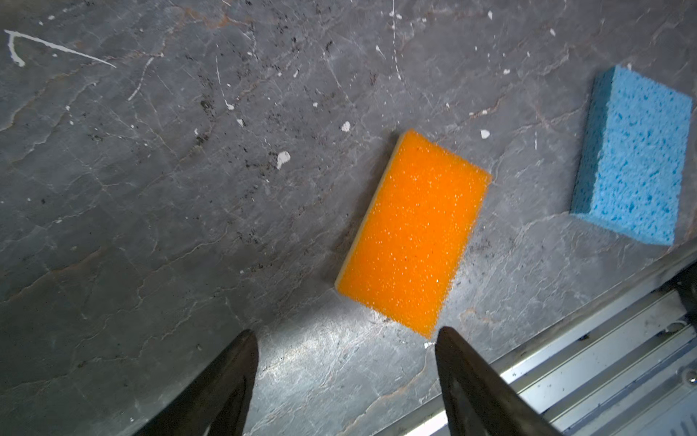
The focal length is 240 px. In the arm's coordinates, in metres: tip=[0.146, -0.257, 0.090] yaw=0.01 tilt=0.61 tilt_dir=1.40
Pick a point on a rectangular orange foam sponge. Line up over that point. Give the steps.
Rectangular orange foam sponge: pixel (410, 242)
Spot straight below the gripper: (332, 299)
Gap right in the image ≈ 0.050 m
Gap up in the image ≈ 0.037 m
Image right, in the arm's axes = (cos(yaw), sin(yaw)) = (cos(0.01), sin(0.01)) = (1.000, 0.010)
Image up, in the arm's axes = (-sin(yaw), cos(yaw)) = (-0.010, 1.000)
Move = gap right · image right + gap up · image up = 0.050 · (1.000, 0.010) + 0.037 · (-0.010, 1.000) = (0.050, 0.037) m
Target = tip + move = (0.146, -0.257) + (0.050, 0.037) = (0.196, -0.220) m
Length of the move = √(0.050² + 0.037²) = 0.062 m
Lined up before the move (within 0.02 m)? 0.062 ≥ 0.02, so no
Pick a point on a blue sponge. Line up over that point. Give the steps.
Blue sponge: pixel (635, 144)
Spot straight below the gripper: (332, 299)
Gap right in the image ≈ 0.241 m
Gap up in the image ≈ 0.108 m
Image right, in the arm's axes = (cos(yaw), sin(yaw)) = (cos(0.01), sin(0.01)) = (1.000, 0.010)
Image up, in the arm's axes = (-sin(yaw), cos(yaw)) = (-0.010, 1.000)
Move = gap right · image right + gap up · image up = 0.241 · (1.000, 0.010) + 0.108 · (-0.010, 1.000) = (0.240, 0.110) m
Target = tip + move = (0.146, -0.257) + (0.240, 0.110) = (0.386, -0.147) m
Length of the move = √(0.240² + 0.110²) = 0.264 m
Lined up before the move (within 0.02 m)? 0.264 ≥ 0.02, so no
